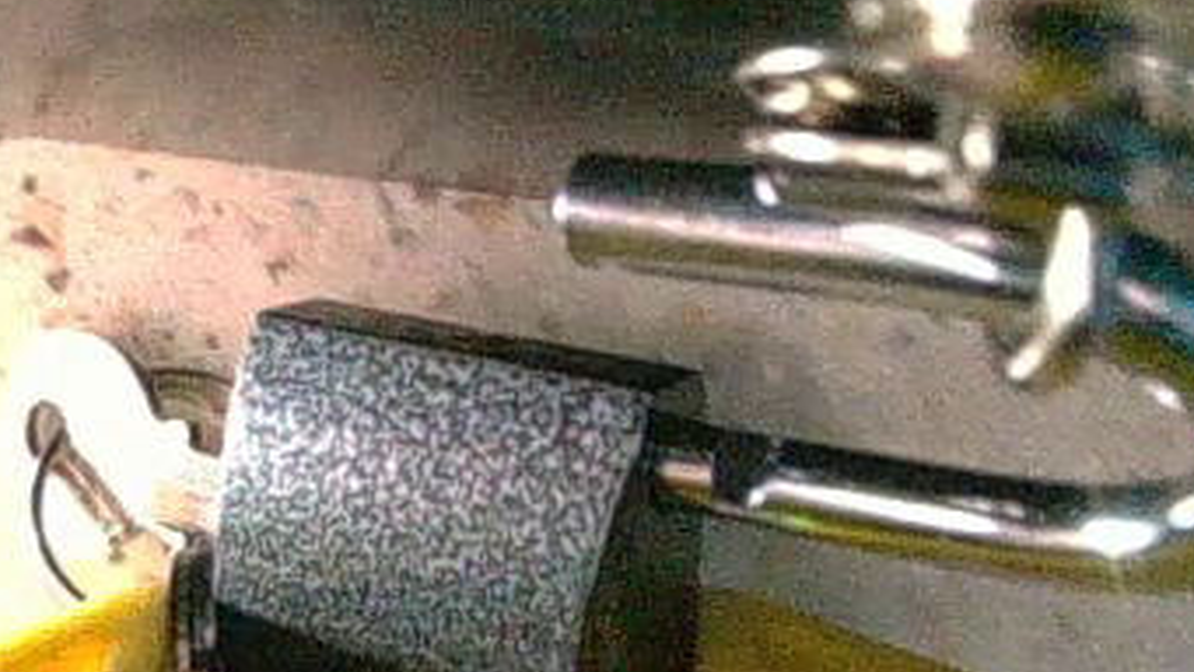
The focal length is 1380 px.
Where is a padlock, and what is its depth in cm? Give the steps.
Pixel: (453, 568)
Edges: (220, 579), (689, 657)
Size in the image = √((689 - 220)² + (657 - 579)²) = 475 px
Physical size ≈ 2.9 cm
Depth = focal length · physical size / size in the image = 1380 · 2.9 / 475 = 8.4 cm
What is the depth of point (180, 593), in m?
0.088
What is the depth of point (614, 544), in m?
0.075
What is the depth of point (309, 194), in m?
0.109
